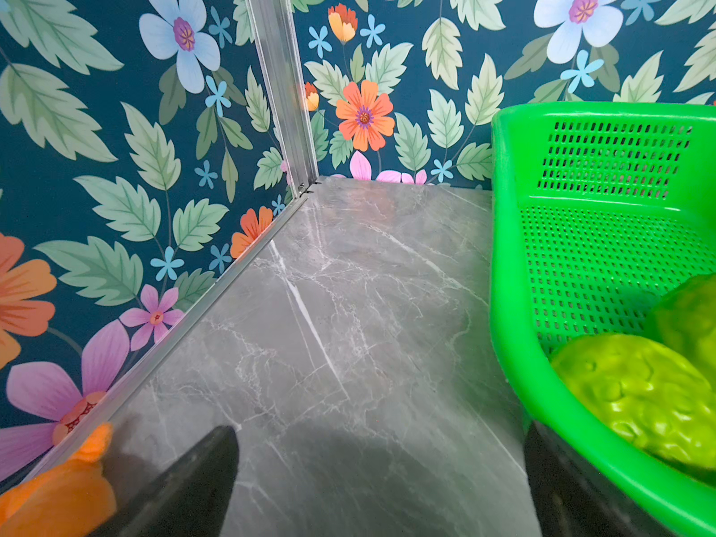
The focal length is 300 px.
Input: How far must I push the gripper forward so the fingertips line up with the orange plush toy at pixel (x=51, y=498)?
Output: 1.0 centimetres
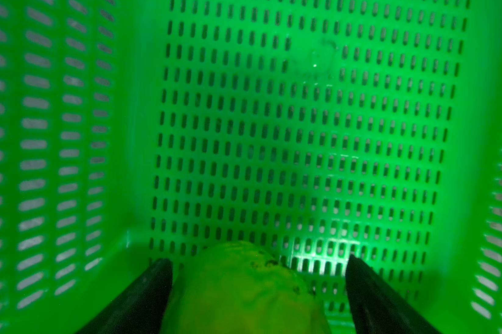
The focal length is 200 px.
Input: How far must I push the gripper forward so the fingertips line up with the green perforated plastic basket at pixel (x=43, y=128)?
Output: 1.6 centimetres
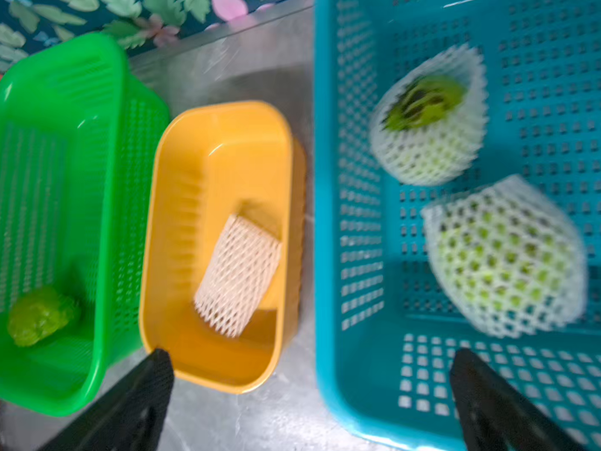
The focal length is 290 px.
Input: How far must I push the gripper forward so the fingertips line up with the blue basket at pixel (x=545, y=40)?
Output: 21.2 centimetres
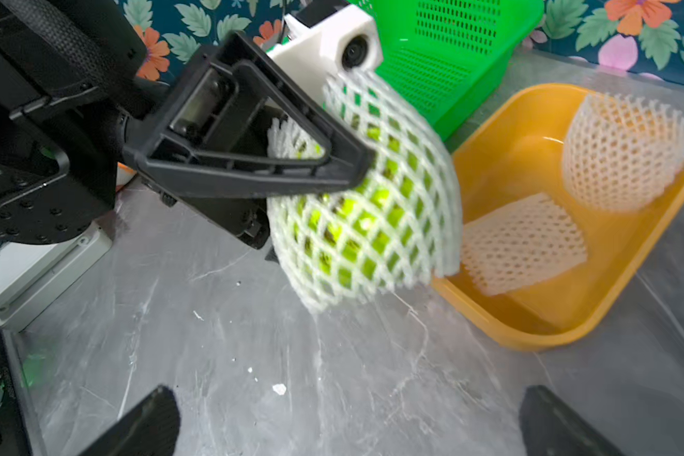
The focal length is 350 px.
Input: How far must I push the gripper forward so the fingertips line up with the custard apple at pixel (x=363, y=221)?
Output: 4.7 centimetres
